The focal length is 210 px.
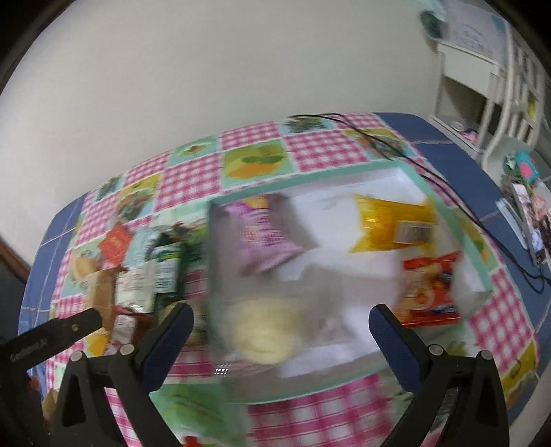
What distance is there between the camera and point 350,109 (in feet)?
1.45

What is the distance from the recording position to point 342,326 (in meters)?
0.18

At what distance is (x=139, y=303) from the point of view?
190 millimetres

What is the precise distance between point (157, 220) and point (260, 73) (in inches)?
14.44

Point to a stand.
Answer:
[529,226]

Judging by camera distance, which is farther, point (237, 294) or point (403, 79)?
point (403, 79)

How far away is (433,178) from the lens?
28.0cm

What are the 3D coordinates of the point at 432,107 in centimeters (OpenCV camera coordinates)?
(49.4, -43.3, 44.2)

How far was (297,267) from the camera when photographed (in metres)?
0.22

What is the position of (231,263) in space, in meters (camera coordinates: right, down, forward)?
(-0.053, 0.024, 0.234)

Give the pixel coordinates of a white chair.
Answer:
(509, 79)

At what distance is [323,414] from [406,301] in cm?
12.2

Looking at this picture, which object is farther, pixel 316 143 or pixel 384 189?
pixel 316 143

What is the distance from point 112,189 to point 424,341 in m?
0.63

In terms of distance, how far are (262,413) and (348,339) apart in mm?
104

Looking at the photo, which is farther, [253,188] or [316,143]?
[316,143]

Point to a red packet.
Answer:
[430, 289]

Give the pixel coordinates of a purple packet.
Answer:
(261,236)

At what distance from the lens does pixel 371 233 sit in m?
0.19

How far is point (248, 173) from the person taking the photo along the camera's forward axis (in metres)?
0.32

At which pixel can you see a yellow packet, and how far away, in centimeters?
(389, 224), 18.5 centimeters

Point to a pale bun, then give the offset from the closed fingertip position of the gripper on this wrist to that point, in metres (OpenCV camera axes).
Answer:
(265, 330), offset (-0.011, 0.028, 0.016)

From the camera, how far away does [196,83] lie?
0.33 m
